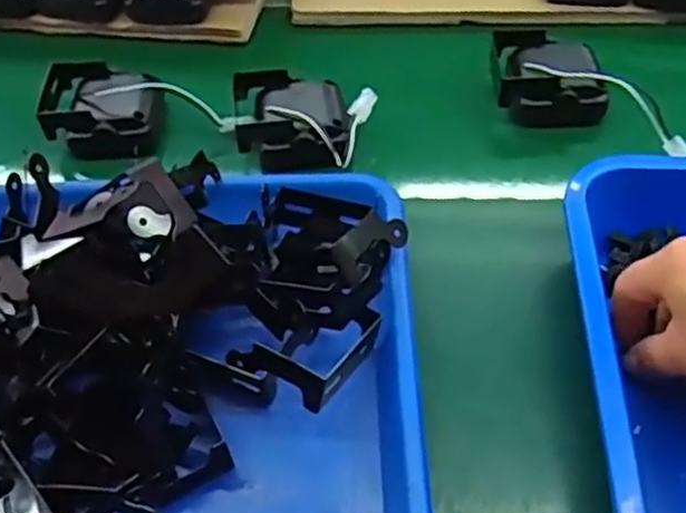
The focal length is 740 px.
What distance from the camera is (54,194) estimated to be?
413 mm

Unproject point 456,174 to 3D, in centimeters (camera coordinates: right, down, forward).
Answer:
(8.2, -5.9, 53.8)

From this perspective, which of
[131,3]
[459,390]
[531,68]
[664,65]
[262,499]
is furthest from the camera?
[664,65]

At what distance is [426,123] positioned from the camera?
1.879ft

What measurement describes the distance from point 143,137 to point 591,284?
331 mm

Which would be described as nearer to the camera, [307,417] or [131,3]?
[307,417]

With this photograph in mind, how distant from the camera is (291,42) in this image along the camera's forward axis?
65.2 cm

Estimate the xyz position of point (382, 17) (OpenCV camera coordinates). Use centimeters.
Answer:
(3.4, -21.0, 65.3)

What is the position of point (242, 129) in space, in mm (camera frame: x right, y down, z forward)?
(-69, -87, 507)

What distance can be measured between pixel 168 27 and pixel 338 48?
0.483ft

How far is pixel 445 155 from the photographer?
0.546m

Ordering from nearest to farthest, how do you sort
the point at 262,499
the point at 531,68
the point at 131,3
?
the point at 262,499 < the point at 531,68 < the point at 131,3

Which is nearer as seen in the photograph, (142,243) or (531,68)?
(142,243)

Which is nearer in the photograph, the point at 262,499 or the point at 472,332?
the point at 262,499

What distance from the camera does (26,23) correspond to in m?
0.652

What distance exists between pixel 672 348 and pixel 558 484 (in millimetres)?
84

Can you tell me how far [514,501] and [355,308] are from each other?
0.121 metres

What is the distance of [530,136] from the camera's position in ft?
1.804

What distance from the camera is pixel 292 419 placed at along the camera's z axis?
38.0 cm

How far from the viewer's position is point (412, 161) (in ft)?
1.798

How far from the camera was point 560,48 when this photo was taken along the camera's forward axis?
0.558 m

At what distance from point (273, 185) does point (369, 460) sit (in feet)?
0.551

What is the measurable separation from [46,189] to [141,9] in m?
0.271
